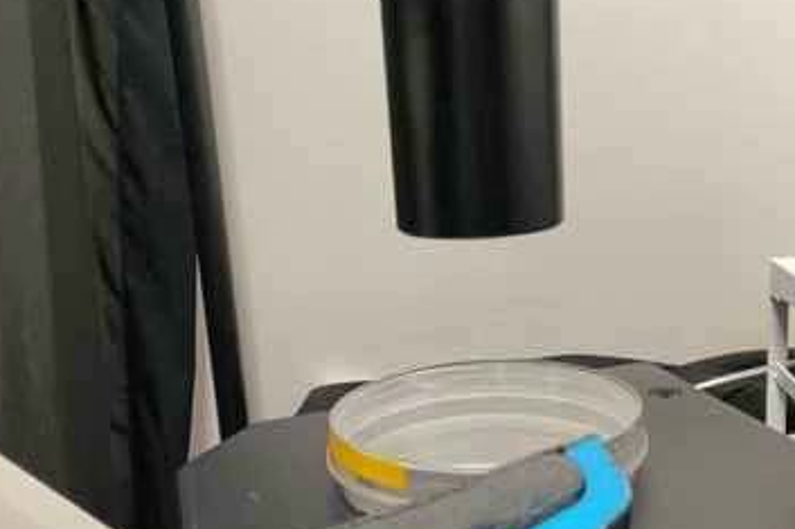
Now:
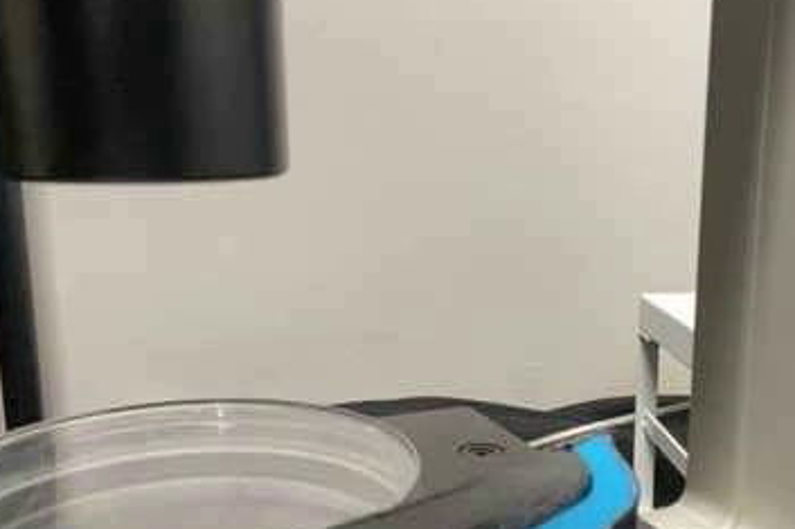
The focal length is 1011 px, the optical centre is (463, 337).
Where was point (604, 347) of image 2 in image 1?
[736, 306]
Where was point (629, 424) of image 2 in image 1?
[762, 374]
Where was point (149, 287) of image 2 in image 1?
[327, 264]
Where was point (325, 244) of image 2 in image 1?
hidden
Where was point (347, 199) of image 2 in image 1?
hidden
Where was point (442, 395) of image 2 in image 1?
[586, 353]
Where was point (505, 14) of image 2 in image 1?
[638, 3]
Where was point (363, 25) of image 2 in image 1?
hidden
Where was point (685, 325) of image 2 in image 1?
out of view
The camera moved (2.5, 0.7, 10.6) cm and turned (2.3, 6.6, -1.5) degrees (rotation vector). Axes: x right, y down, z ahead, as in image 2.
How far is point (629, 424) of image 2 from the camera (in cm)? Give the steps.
In image 1: (762, 374)
Lens distortion: small
With the camera's turn undone = (762, 374) rotated by (-2.3, -6.6, 1.5) degrees = (638, 419)
Parallax in x = 638 − 629 = 9 px, too small to triangulate
Depth by eye ≈ 77.6 cm
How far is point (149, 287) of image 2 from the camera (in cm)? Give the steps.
In image 1: (327, 264)
Lens distortion: small
With the camera's turn undone = (327, 264) rotated by (-2.3, -6.6, 1.5) degrees = (208, 298)
Parallax in x = 208 − 149 = 59 px
Pixels from centre = 208 − 463 = -255 px
Depth = (focal length × move right − pixels from centre × move ahead) ÷ parallax = (1011 × 2.5 − (-255) × 10.6) ÷ 59 = (2527.5 − (-2703)) ÷ 59 = 5230.5 ÷ 59 = 88.7 cm
